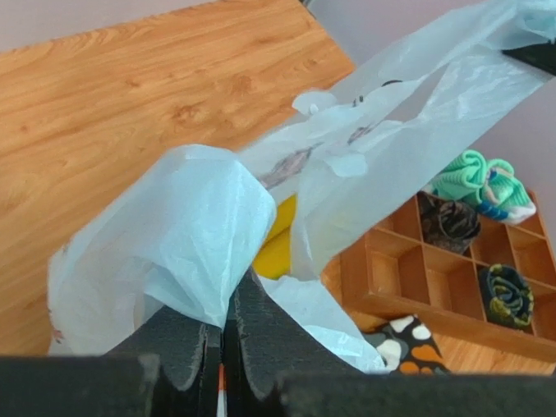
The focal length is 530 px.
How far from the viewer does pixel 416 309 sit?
62.3 cm

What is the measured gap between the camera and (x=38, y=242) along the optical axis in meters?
0.470

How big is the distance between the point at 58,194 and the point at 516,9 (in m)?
0.410

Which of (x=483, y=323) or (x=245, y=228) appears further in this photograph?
(x=483, y=323)

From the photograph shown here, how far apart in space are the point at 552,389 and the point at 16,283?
1.566 ft

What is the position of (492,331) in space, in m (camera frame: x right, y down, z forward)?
(0.259, 0.150, 0.681)

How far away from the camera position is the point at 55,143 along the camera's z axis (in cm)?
52.7

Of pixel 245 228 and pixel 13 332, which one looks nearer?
pixel 245 228

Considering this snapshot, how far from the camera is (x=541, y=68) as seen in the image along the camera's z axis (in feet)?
1.122

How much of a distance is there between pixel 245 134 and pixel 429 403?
2.140 feet

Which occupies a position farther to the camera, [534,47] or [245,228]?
[534,47]

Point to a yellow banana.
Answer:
[273,247]

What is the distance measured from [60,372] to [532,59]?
36.6cm

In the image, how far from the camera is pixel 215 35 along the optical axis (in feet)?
2.436

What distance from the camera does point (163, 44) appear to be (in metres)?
0.678

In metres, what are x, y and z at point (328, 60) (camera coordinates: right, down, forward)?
(0.079, -0.236, 0.855)

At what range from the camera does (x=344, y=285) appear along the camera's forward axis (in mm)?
631

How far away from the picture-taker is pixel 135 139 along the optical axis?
58.2 centimetres
